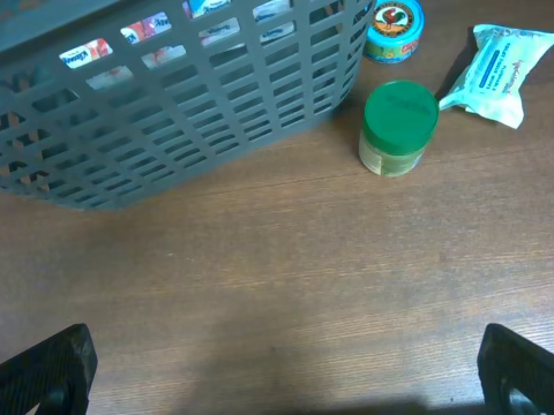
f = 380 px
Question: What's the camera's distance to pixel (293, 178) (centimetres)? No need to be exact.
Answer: 42 centimetres

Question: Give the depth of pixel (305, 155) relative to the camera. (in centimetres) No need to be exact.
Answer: 43 centimetres

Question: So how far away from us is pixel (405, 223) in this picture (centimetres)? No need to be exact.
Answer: 39 centimetres

